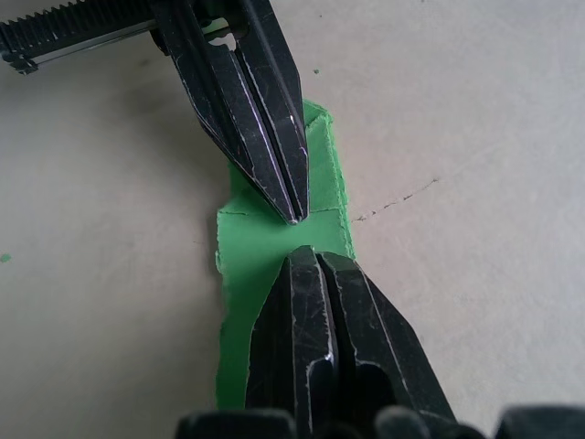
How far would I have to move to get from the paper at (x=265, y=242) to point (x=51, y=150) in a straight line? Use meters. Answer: Around 0.087 m.
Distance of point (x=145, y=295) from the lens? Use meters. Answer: Around 0.105 m.
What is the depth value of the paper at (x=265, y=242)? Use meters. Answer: Around 0.106 m.
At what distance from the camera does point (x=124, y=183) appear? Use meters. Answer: Around 0.120 m.
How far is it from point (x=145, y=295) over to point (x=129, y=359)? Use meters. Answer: Around 0.018 m.
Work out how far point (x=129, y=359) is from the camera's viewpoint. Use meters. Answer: Around 0.099 m.
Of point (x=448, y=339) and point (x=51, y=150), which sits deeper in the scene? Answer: Point (x=51, y=150).
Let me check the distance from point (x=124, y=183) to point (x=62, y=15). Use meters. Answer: Around 0.051 m.
